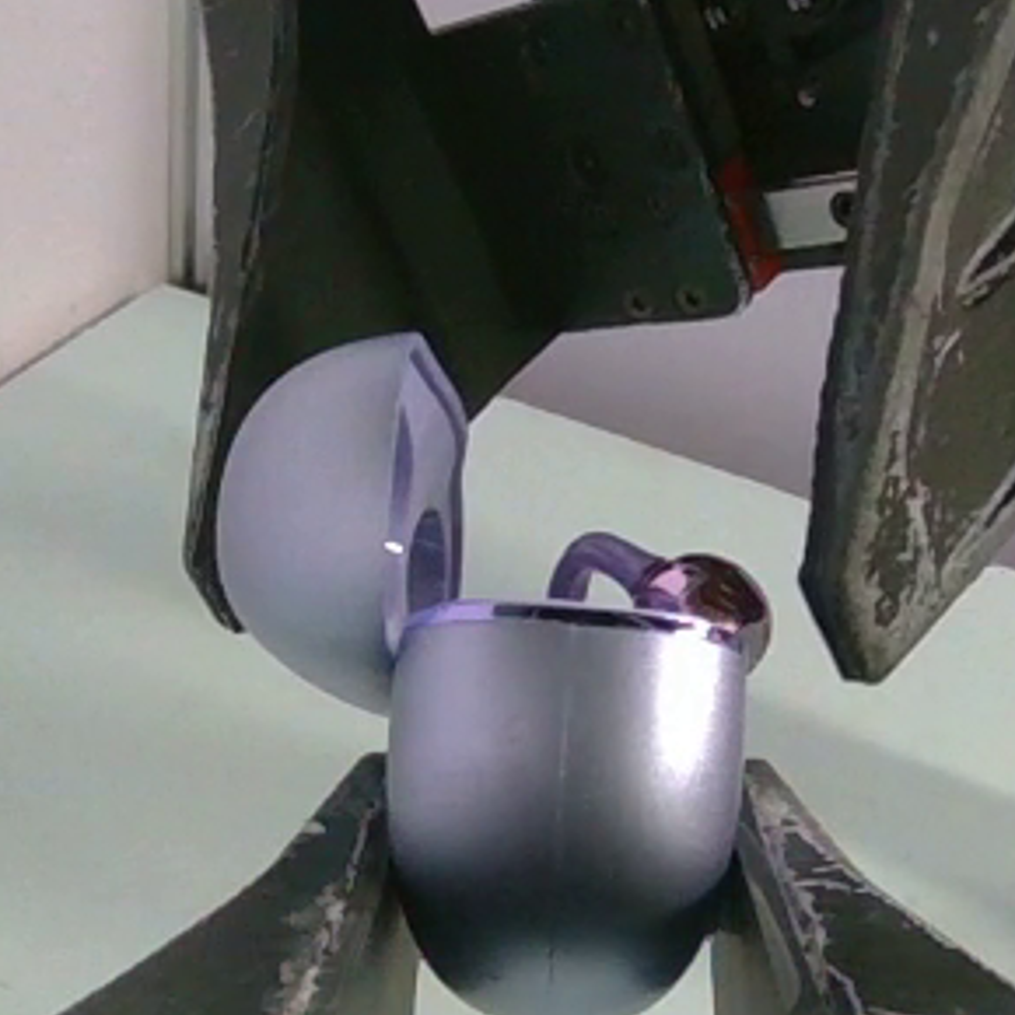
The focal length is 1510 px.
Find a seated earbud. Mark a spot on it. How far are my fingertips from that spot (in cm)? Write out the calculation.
Where the fingertips would meet: at (578, 793), depth ≈ 14.9 cm
Seated earbud: at (341, 474), depth ≈ 15.5 cm
Ahead = object depth - fingertip depth = 15.5 - 14.9 = 0.6 cm
Right of the fingertips ≈ -2.4 cm
Down from the fingertips ≈ -3.2 cm
Distance = √(ahead² + right² + down²) = √(0.6² + (-2.4)² + (-3.2)²) = 4.0 cm
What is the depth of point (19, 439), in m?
0.77
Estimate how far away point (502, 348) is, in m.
0.23
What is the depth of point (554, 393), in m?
0.93
